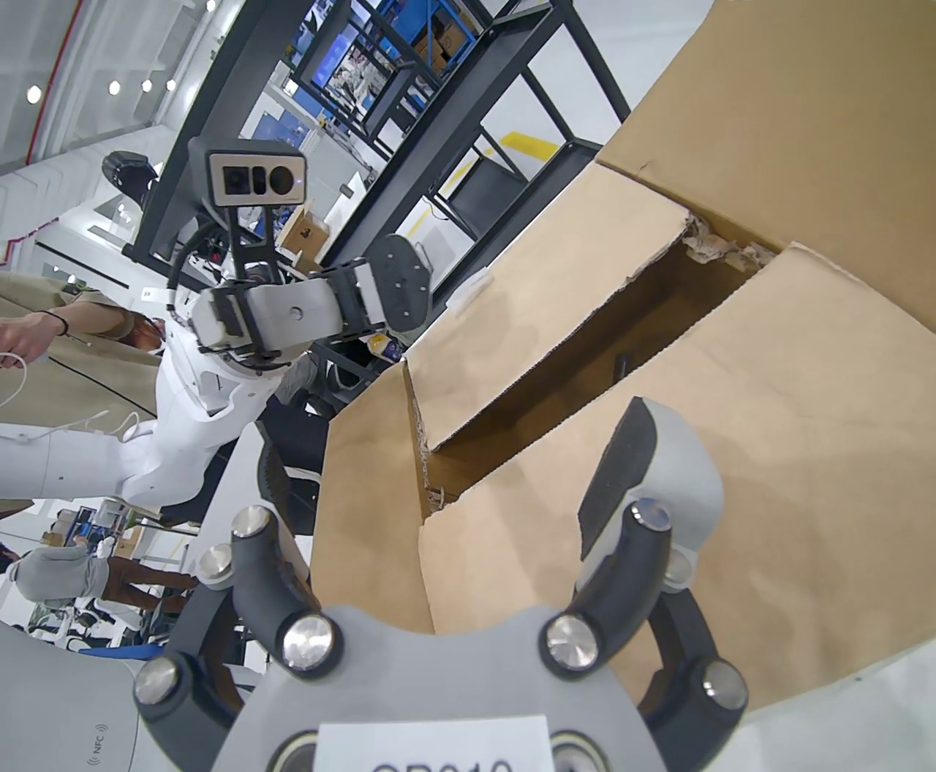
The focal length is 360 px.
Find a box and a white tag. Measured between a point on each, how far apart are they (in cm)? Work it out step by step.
Box: pixel (791, 360), depth ~ 12.3 cm
White tag: pixel (492, 743), depth ~ 4.9 cm
Offset in the image plane ~ 13.2 cm
Depth offset = 12.3 - 4.9 = 7.4 cm
Total distance = sqrt(offset in the image plane**2 + depth offset**2) = sqrt(13.2**2 + 7.4**2) = 15.1 cm
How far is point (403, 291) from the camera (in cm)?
22.8
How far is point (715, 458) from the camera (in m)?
0.126
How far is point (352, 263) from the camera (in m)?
0.234
